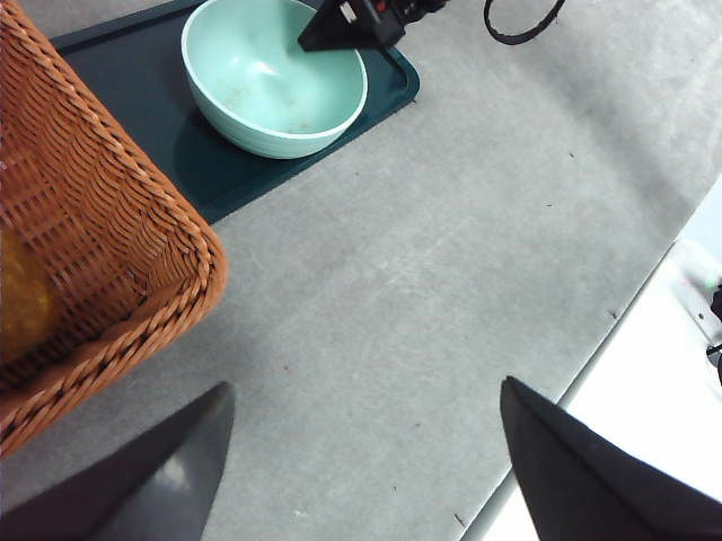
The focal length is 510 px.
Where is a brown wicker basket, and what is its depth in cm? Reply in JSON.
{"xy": [133, 262], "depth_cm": 29.2}
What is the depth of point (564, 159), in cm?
49.0
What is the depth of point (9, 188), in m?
0.291
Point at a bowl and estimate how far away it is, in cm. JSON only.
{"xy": [282, 100], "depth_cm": 39.1}
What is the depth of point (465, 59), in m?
0.498
